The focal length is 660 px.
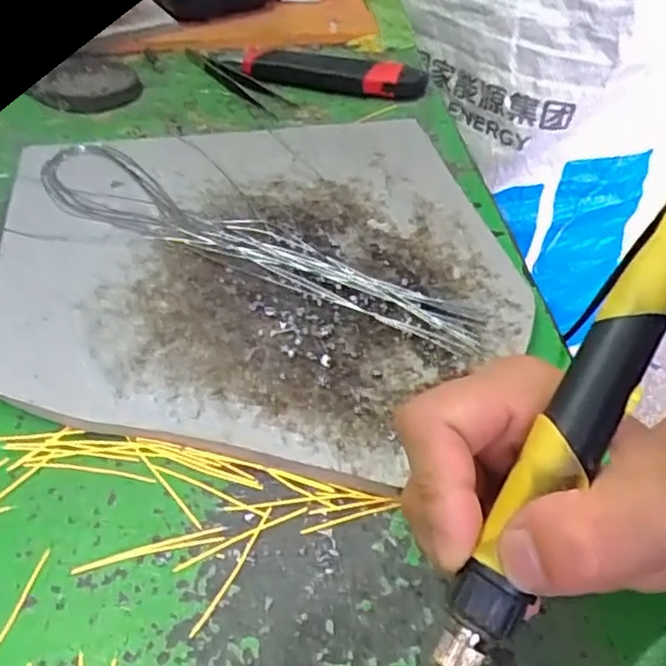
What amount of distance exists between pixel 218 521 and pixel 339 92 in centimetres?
36.6

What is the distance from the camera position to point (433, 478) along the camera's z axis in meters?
0.17

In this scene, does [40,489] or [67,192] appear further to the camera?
[67,192]

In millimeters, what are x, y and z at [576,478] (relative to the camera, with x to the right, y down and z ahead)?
(63, 37, 170)

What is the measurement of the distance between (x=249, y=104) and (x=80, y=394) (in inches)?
11.77

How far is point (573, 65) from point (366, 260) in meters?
0.34

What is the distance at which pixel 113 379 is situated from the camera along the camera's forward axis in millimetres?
279

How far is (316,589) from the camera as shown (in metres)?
0.23

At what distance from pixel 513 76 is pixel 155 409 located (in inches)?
18.36

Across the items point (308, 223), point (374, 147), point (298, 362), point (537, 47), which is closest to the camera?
point (298, 362)

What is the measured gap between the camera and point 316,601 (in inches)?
8.86

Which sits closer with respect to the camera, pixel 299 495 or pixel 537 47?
pixel 299 495

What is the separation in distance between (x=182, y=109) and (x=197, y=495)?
32.9 cm

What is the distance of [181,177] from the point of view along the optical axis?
39.1cm

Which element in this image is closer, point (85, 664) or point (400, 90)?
point (85, 664)

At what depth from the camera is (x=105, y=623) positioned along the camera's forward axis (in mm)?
217

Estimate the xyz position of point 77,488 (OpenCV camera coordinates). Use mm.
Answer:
(-98, 60, 254)

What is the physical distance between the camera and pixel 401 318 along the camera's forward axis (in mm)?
308

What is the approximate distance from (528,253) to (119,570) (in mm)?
589

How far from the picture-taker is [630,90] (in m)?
0.59

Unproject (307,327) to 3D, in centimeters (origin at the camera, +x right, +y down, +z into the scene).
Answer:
(-1.2, -0.3, 30.3)

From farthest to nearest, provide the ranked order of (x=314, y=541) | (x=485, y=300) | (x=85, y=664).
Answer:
1. (x=485, y=300)
2. (x=314, y=541)
3. (x=85, y=664)

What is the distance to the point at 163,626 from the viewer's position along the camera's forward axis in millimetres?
217
